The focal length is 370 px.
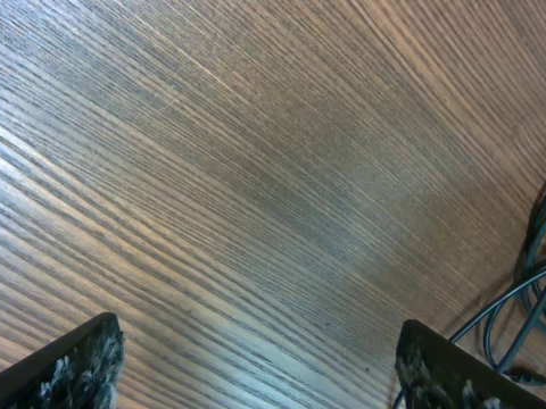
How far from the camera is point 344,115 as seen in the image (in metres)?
0.16

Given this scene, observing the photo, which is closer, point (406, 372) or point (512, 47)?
point (406, 372)

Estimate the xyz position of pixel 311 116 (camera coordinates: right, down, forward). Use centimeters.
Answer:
(1.6, -3.8, 16.0)

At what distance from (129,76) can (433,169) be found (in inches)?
5.72

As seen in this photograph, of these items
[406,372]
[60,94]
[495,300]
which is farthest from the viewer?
[495,300]

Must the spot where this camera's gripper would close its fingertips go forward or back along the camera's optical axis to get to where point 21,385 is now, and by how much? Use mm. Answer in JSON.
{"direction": "back", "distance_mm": 38}

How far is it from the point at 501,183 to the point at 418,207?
49 millimetres

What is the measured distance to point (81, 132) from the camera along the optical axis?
0.14m

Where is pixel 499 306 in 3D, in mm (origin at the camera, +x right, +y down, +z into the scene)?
(139, 62, 227)

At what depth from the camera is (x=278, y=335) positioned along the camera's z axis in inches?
7.77

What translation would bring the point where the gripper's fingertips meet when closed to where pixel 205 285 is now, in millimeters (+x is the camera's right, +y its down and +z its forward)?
(-29, 5, 81)

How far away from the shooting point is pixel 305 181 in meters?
0.17

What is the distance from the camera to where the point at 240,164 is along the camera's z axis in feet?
0.52

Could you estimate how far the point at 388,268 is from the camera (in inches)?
7.84

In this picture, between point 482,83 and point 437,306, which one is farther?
point 437,306

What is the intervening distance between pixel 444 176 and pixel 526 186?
5.4 centimetres

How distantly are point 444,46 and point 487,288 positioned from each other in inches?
5.67

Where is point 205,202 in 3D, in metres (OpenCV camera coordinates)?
(-0.030, -0.001, 0.162)

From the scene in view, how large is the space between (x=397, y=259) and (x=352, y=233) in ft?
0.11

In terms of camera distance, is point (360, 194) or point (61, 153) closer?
point (61, 153)

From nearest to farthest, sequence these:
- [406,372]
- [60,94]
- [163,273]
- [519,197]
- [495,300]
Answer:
[406,372]
[60,94]
[163,273]
[519,197]
[495,300]

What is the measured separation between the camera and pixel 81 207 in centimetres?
15.0

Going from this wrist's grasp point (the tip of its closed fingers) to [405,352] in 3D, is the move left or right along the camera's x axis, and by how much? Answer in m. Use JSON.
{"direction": "right", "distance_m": 0.036}

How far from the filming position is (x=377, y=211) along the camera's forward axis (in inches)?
7.28

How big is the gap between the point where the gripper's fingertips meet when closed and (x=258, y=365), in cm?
11.9

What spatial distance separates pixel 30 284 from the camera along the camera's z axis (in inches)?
6.14

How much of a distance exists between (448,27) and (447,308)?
153mm
